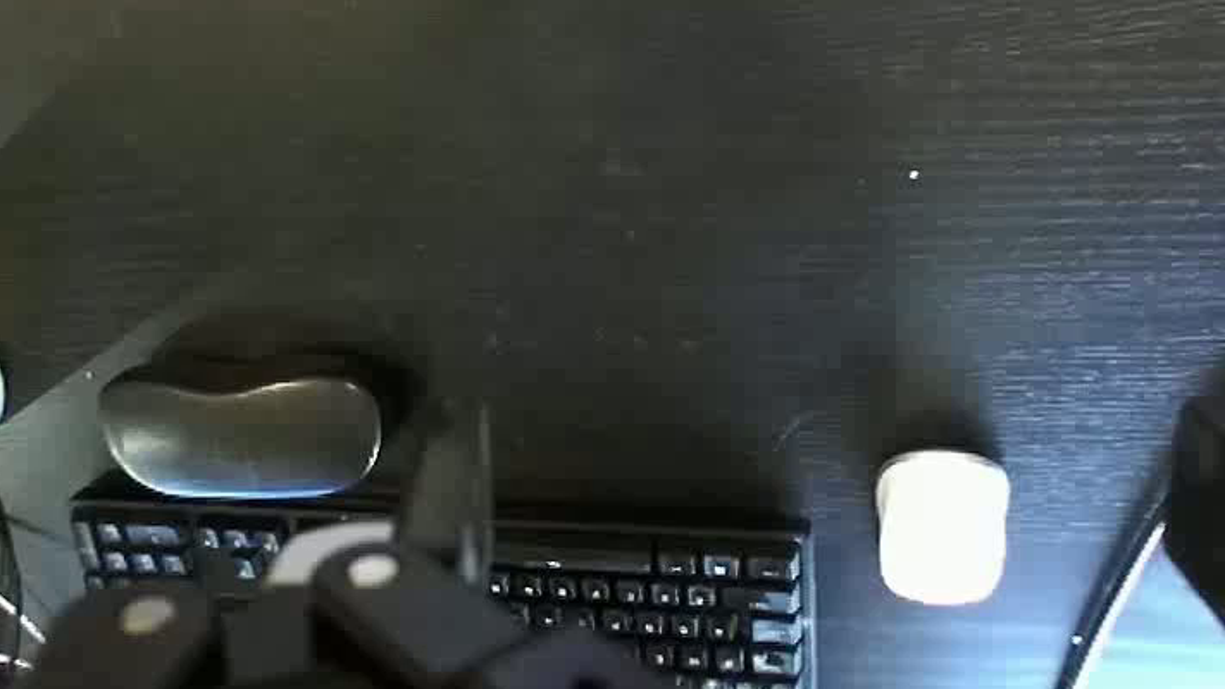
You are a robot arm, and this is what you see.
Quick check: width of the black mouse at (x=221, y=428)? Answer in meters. About 0.075m.
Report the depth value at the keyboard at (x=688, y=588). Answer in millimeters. Estimated at 672mm.
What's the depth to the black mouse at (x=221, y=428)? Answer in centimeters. It's about 67.7cm away.
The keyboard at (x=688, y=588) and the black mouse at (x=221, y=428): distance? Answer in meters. About 0.264m apart.
